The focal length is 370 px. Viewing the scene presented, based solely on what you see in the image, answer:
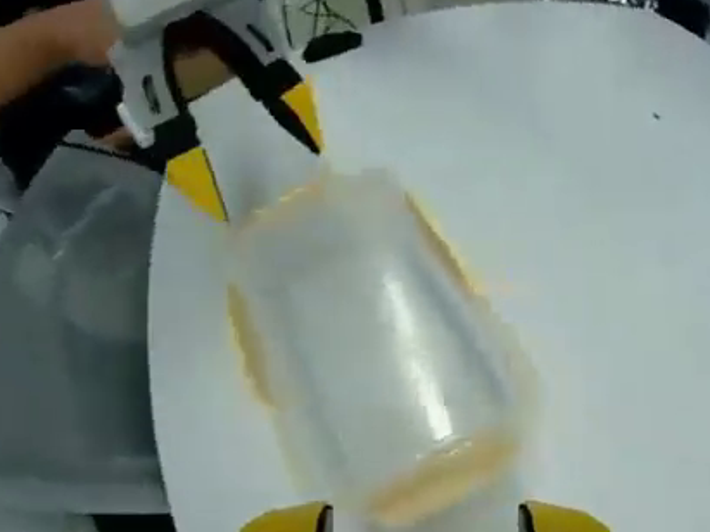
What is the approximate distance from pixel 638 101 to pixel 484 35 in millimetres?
276

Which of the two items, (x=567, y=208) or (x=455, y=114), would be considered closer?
(x=567, y=208)

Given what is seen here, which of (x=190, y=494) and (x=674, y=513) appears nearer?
(x=674, y=513)

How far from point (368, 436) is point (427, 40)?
0.576m

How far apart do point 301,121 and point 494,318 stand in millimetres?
177

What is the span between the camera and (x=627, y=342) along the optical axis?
0.605ft

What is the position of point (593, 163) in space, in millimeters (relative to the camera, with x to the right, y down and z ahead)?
(213, -107, 279)

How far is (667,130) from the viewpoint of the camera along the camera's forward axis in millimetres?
291

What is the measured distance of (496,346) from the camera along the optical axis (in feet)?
0.691

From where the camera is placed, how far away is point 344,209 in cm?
31.3

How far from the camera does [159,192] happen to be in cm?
44.5

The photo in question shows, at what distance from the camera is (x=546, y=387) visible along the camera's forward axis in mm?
186

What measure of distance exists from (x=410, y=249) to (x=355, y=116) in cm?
21.3

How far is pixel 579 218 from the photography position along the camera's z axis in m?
0.248

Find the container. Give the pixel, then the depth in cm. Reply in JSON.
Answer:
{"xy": [374, 349], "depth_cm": 23.2}

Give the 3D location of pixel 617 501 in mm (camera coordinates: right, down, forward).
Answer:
(146, 129, 134)

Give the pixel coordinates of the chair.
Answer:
(54,341)

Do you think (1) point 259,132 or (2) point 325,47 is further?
(2) point 325,47

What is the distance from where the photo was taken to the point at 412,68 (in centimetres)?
45.1
